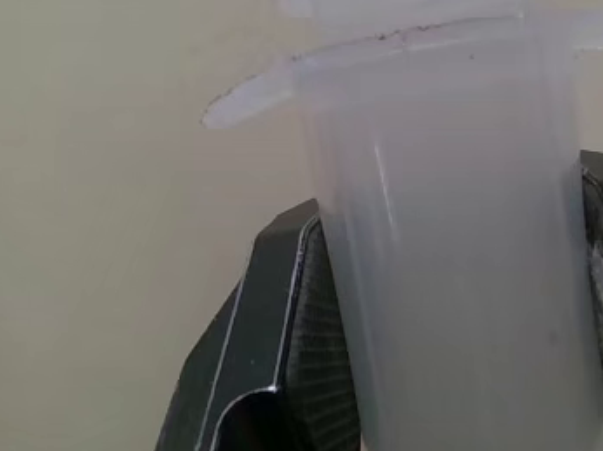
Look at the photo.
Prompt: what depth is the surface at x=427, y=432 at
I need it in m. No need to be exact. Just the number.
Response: 0.08

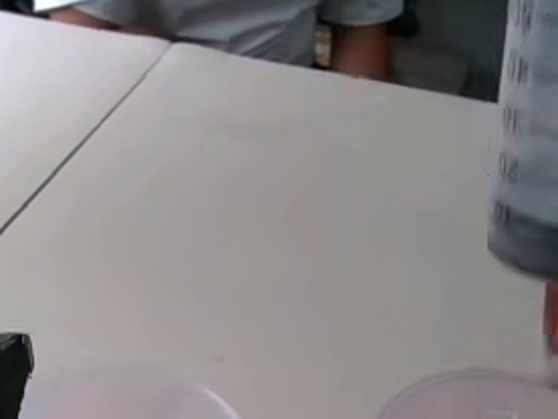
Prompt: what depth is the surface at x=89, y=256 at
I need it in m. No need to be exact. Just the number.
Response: 0.44

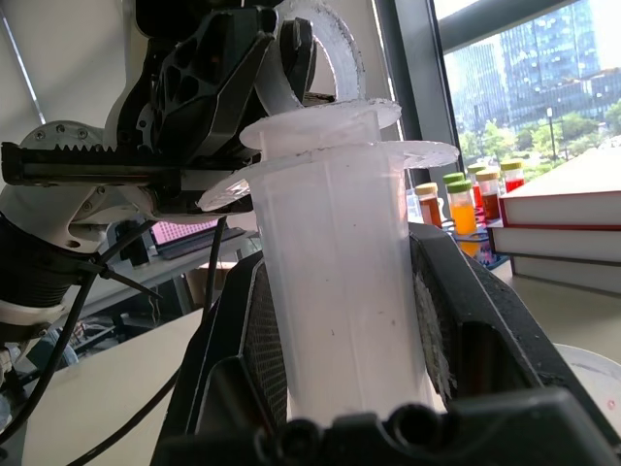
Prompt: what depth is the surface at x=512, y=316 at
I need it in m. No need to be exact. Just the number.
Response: 0.06

